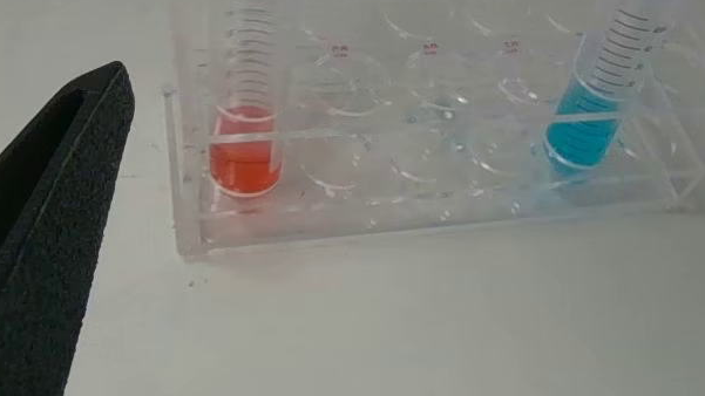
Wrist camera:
[INFO] the similar red-tipped tube at (245,90) observed depth: 296 mm
[INFO] the point at (292,186) observed depth: 335 mm
[INFO] the point at (230,298) observed depth: 311 mm
[INFO] the point at (287,373) observed depth: 300 mm
[INFO] the point at (364,55) observed depth: 391 mm
